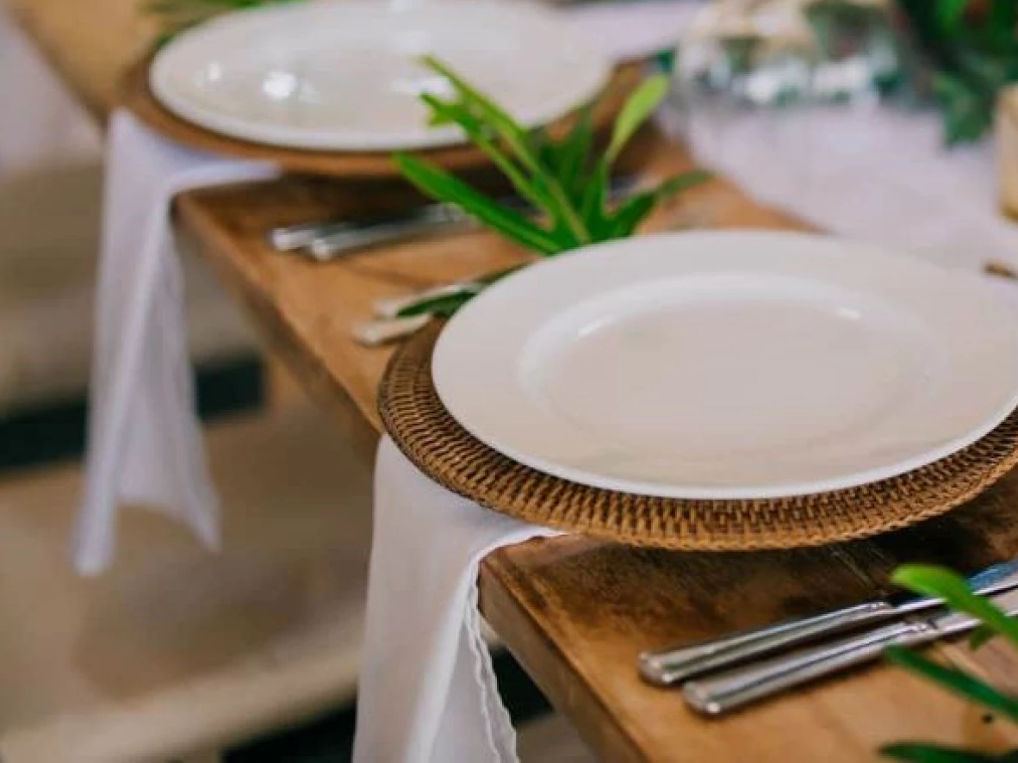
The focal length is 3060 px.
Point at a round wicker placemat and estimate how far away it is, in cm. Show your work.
Location: (690, 517)
Endpoints: (412, 462), (1006, 473)
Apparent size = √((1006 − 412)² + (473 − 462)²) = 594 px
Real size ≈ 25.0 cm
Distance from the camera = focal length × real size / apparent size = 3060 × 25.0 / 594 = 128.8 cm
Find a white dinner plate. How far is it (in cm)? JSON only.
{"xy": [734, 362], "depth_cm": 142.9}
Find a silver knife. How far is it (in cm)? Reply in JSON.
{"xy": [859, 615], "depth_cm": 125.6}
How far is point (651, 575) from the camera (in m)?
1.295
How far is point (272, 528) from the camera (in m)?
1.906
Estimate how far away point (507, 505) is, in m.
1.282
